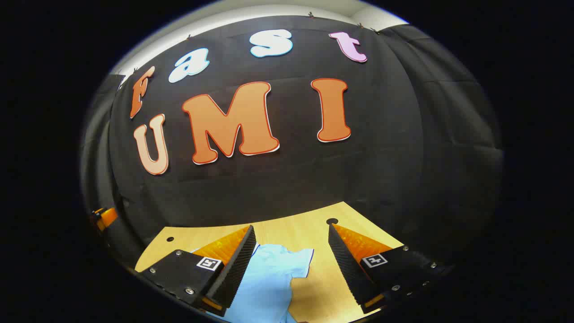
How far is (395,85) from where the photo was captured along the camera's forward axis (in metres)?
0.418

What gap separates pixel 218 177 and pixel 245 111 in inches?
12.54

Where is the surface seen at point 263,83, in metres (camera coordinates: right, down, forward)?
(-0.092, -0.346, 0.450)

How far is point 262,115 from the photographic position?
0.489 metres

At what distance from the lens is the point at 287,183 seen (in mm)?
607

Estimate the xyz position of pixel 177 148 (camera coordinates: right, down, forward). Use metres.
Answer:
(-0.465, -0.081, 0.473)

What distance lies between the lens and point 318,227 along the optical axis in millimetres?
532

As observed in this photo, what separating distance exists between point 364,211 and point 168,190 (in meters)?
1.039

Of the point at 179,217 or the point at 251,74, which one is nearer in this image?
the point at 251,74

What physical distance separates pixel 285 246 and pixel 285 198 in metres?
0.249

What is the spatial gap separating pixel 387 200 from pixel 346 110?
1.708 ft

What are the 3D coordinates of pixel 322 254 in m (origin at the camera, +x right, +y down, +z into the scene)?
(0.111, 0.326, 0.371)

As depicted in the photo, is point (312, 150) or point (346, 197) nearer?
point (312, 150)

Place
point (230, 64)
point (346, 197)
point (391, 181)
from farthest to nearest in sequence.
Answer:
point (346, 197)
point (391, 181)
point (230, 64)

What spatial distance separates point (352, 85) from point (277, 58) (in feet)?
1.114

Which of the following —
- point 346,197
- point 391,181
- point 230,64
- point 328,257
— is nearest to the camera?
point 328,257

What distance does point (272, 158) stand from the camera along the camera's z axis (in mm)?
551

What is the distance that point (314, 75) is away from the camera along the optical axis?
0.462 metres

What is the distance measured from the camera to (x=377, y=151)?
57.8 centimetres

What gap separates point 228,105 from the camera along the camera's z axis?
459 mm

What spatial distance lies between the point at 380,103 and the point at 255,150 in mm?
607

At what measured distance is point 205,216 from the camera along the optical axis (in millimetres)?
605
